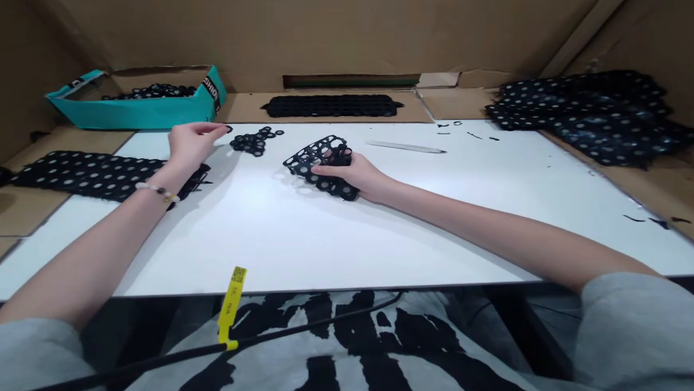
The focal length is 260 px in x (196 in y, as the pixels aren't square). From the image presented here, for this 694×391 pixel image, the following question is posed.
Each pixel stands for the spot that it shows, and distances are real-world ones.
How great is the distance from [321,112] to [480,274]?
46.2 centimetres

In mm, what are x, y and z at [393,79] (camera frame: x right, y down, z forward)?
(129, -416, 648)

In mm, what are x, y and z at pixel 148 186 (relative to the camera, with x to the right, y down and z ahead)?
(-246, -14, 295)

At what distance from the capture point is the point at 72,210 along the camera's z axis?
13.61 inches

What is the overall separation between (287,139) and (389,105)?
0.896ft

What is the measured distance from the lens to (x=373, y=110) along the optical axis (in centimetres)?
55.1

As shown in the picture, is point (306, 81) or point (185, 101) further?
point (306, 81)

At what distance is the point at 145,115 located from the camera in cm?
42.7

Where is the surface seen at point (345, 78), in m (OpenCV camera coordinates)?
(-0.001, -0.411, 0.618)

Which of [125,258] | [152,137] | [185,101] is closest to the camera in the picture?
[125,258]

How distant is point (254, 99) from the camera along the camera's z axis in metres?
0.569

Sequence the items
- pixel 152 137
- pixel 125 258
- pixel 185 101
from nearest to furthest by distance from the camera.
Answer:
1. pixel 125 258
2. pixel 185 101
3. pixel 152 137

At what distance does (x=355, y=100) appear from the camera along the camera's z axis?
0.578 metres

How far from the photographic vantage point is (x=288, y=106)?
553 millimetres

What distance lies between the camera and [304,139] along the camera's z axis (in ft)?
1.621

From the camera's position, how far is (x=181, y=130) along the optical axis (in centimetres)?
33.9

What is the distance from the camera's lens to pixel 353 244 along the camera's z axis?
1.160 feet

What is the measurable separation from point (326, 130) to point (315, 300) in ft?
1.269

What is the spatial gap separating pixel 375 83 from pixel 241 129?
410 mm

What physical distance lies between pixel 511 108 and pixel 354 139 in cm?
37.9

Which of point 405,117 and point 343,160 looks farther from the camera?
point 405,117

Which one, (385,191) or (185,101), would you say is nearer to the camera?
(385,191)

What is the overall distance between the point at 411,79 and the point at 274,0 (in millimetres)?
422
